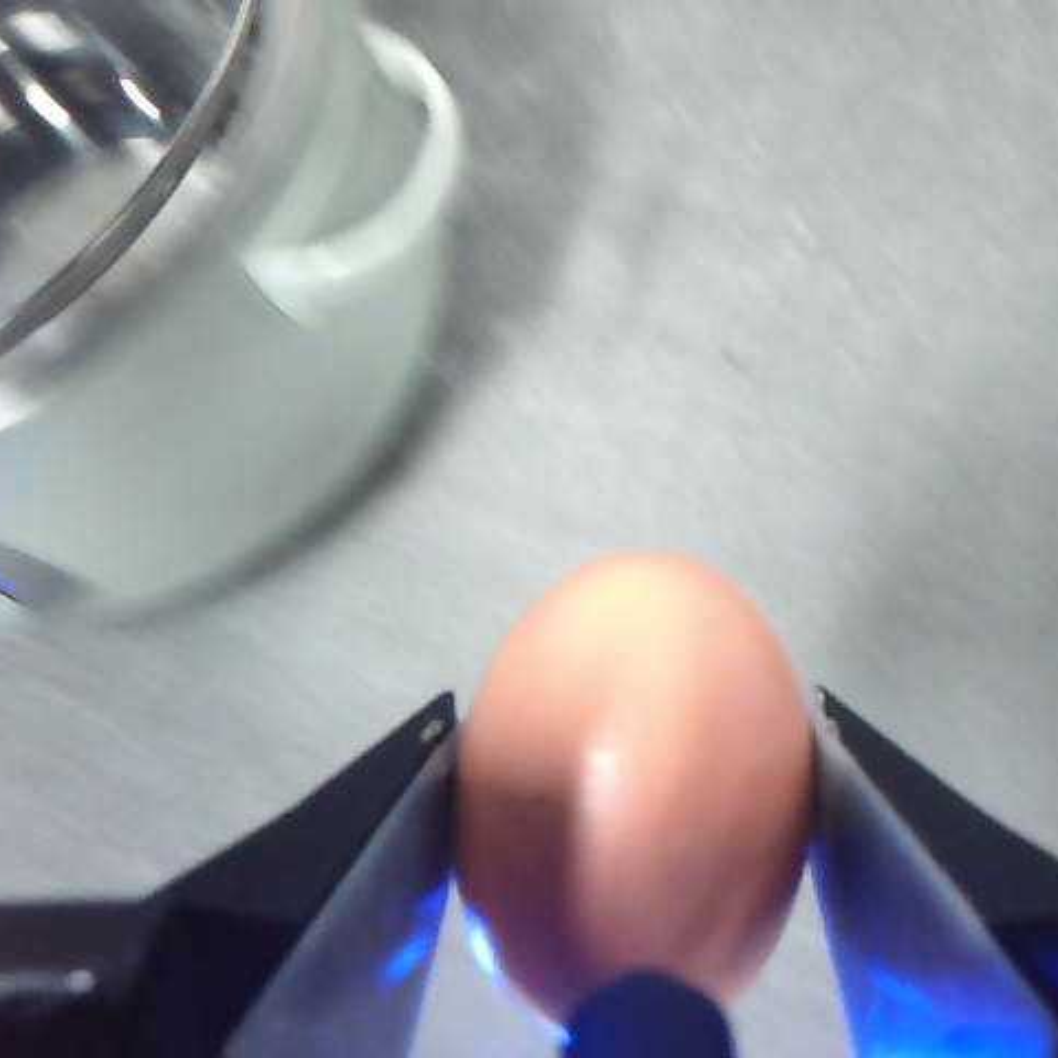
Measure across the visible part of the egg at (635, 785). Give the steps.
True span ≈ 4.4 cm
Edge pixels: (457, 785), (812, 785)
Apparent span = 812 - 457 = 355 px
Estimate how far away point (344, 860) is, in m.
0.10
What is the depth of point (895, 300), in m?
0.35
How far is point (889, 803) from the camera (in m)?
0.11
